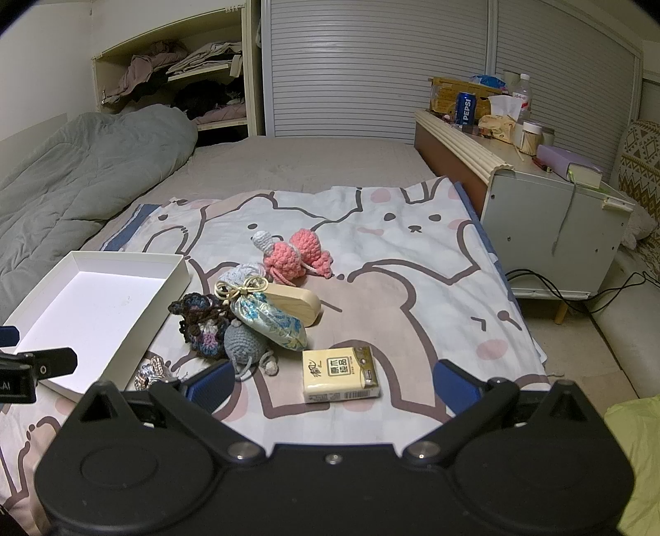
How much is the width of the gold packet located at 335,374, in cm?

7.1

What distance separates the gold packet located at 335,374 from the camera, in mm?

291

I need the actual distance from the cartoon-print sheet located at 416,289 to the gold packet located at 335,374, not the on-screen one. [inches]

7.3

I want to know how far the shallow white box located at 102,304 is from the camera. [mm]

405

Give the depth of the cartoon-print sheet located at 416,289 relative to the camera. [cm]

41.5

